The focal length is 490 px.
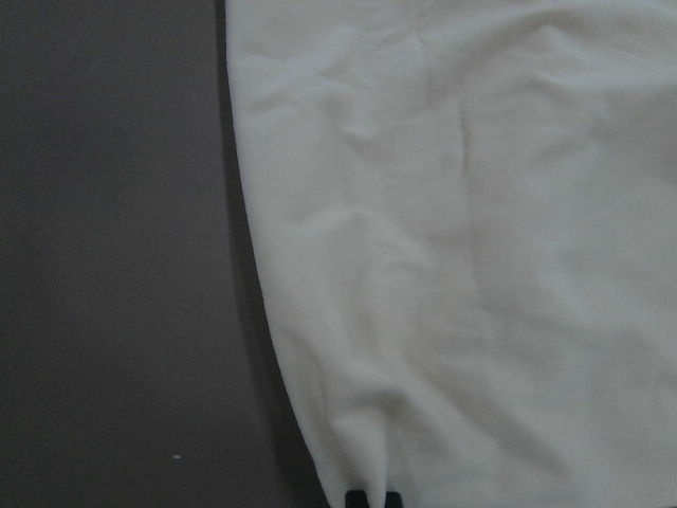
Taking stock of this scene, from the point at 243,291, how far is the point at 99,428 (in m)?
0.06

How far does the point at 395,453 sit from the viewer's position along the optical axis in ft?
0.52

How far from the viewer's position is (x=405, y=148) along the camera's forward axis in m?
0.18

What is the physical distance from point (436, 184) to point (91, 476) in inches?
5.94

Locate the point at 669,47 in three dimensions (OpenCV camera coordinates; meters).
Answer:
(0.134, -0.085, 0.199)

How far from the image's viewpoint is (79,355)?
0.517ft

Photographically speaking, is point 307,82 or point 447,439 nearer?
point 447,439

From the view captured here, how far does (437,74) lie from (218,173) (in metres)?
0.09

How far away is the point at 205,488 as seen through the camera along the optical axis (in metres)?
0.16

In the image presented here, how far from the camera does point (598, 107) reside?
191mm

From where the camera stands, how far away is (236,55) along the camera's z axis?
18.1 cm

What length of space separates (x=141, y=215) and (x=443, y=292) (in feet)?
0.36

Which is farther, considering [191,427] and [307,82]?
[307,82]

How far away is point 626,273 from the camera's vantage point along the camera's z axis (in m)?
0.19

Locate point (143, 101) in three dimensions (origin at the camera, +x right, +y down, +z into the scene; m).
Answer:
(-0.070, -0.056, 0.175)

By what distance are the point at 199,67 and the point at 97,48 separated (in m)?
0.04

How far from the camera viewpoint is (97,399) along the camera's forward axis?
15.6cm

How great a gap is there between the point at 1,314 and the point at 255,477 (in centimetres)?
9.6

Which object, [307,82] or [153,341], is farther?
[307,82]

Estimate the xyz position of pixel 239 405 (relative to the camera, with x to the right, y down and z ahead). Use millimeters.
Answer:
(-33, 49, 162)

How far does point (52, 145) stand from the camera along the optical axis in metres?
0.17
